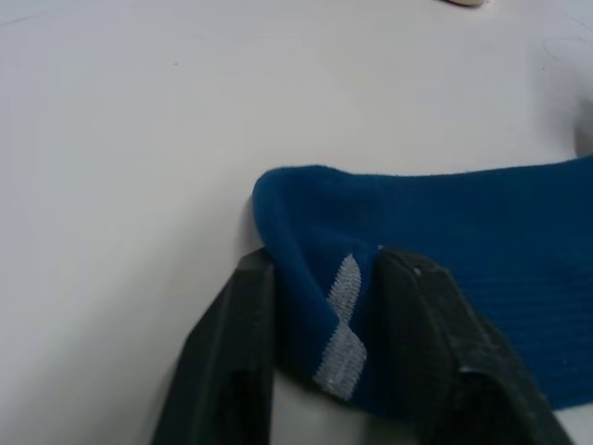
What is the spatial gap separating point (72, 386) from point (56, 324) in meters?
0.016

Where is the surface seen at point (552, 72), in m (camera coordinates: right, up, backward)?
(0.169, 0.097, -0.239)

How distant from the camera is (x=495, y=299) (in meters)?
0.096

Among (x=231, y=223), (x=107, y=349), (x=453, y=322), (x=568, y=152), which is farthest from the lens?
(x=568, y=152)

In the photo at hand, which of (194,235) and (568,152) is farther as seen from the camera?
(568,152)

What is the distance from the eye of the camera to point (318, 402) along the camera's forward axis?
8.0 cm

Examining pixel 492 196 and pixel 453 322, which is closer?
pixel 453 322

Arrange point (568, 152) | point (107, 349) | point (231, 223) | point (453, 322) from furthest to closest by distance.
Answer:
point (568, 152) → point (231, 223) → point (107, 349) → point (453, 322)

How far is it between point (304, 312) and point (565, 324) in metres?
0.070

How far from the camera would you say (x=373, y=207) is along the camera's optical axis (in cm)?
11.0

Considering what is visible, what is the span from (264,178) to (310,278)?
3.4 cm

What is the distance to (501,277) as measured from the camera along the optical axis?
100 mm

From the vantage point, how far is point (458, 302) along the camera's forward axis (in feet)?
0.216

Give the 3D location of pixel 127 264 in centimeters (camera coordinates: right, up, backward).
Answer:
(-4.6, -1.2, -9.9)

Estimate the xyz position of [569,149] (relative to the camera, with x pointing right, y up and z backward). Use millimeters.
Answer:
(133, 35, -177)

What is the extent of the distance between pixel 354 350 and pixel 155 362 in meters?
0.046

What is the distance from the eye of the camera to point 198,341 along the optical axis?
63mm

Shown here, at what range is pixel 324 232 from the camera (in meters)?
0.099

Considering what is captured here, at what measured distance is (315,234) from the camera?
0.318 feet

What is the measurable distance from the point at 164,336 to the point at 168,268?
0.019 meters

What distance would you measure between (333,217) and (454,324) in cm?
5.0

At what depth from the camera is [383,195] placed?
0.372ft

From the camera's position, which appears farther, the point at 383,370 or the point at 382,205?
the point at 382,205
